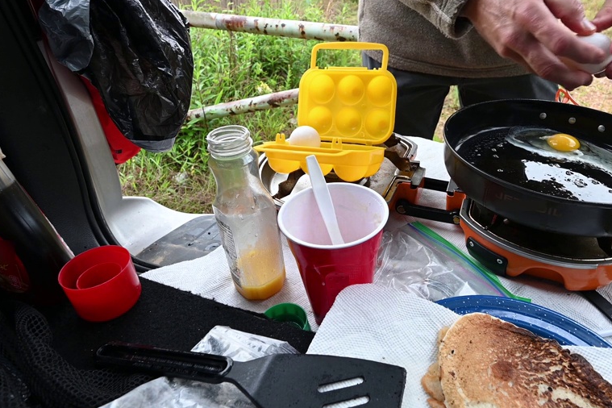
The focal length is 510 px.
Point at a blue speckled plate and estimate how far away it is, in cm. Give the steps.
Position in the image: (527, 318)
Edge pixels: (437, 301), (610, 344)
Span in the image = sqrt((610 - 437)**2 + (344 - 301)**2) = 178 px
Physical span ~ 16.1 cm
Distance = focal length * physical span / span in the image = 510 * 16.1 / 178 = 46.1 cm
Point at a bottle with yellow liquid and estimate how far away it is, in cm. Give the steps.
Position in the image: (246, 214)
Edge pixels: (225, 125), (262, 299)
Span in the image = sqrt((262 - 225)**2 + (299 - 125)**2) = 178 px
Physical span ~ 16.3 cm
Distance = focal length * physical span / span in the image = 510 * 16.3 / 178 = 46.7 cm
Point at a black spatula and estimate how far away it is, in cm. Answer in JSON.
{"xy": [297, 395], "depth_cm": 36.0}
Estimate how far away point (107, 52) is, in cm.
60.3
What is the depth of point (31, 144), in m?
0.548
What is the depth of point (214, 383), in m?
0.375
